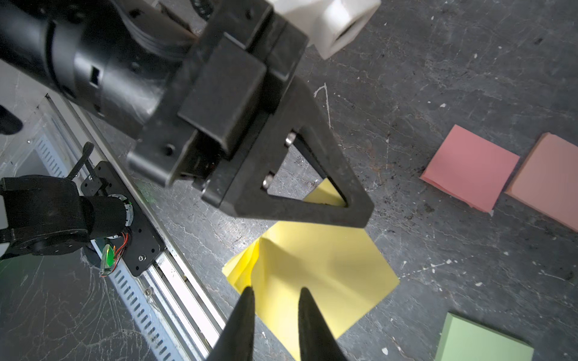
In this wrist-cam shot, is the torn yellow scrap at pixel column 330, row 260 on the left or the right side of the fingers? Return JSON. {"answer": "right"}
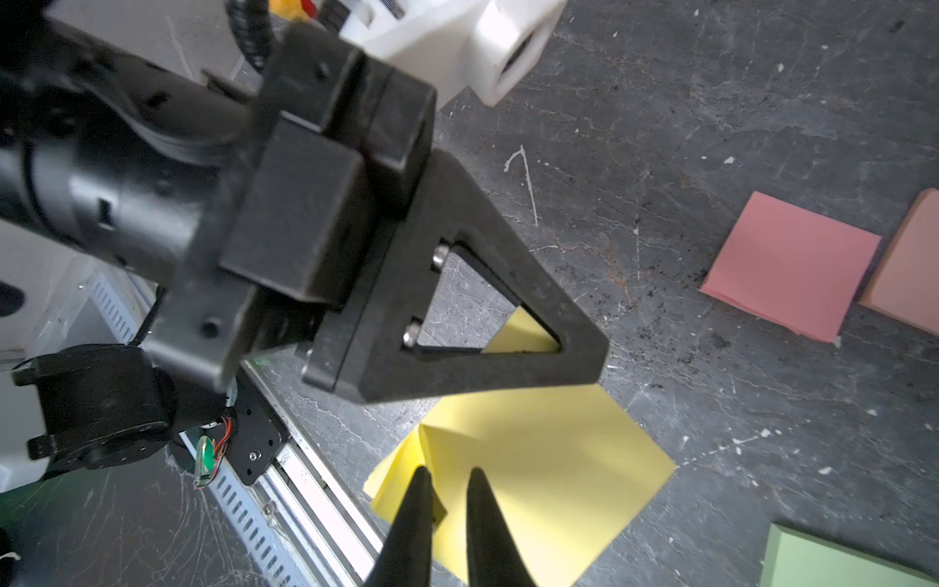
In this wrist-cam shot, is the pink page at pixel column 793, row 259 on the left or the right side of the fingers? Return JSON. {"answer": "right"}
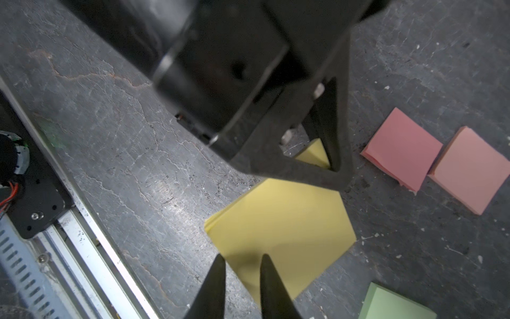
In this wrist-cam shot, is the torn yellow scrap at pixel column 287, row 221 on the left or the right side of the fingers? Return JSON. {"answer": "right"}
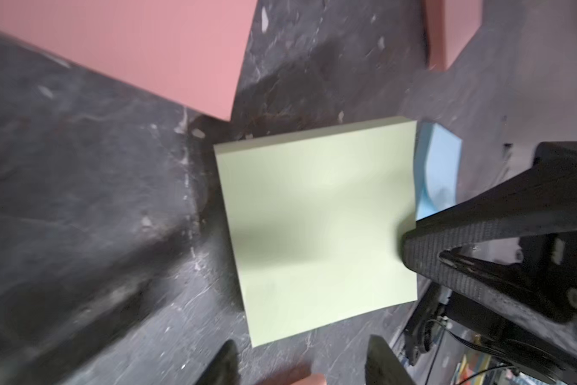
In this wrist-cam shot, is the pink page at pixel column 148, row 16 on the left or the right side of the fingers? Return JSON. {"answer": "left"}
